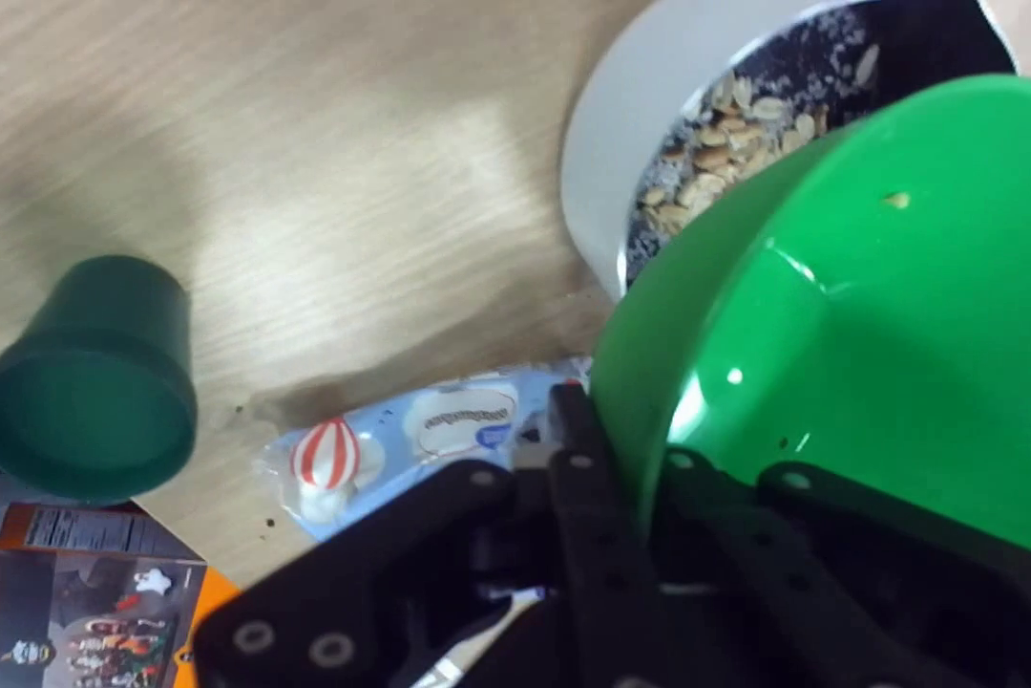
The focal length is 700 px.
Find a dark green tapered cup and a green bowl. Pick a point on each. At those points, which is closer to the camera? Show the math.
Dark green tapered cup: pixel (84, 404), depth ≈ 27.2 cm
Green bowl: pixel (839, 335), depth ≈ 21.4 cm
Compare the depths: 21.4 < 27.2
Closer to the camera: green bowl
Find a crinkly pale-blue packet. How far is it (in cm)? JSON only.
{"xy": [347, 462], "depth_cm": 35.4}
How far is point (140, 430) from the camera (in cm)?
28.6
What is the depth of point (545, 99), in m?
0.306
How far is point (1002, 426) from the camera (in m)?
0.198
